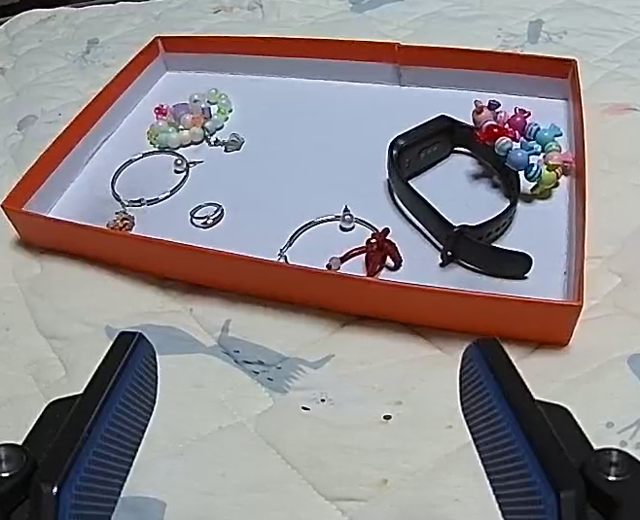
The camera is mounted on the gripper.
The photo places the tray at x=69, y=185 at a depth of 35 cm.
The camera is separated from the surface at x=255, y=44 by 39 cm.
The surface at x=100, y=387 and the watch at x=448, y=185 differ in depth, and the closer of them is the surface at x=100, y=387.
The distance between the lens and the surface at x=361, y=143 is 34 cm.
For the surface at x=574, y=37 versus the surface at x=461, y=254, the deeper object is the surface at x=574, y=37.
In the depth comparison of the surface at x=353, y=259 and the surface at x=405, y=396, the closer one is the surface at x=405, y=396.
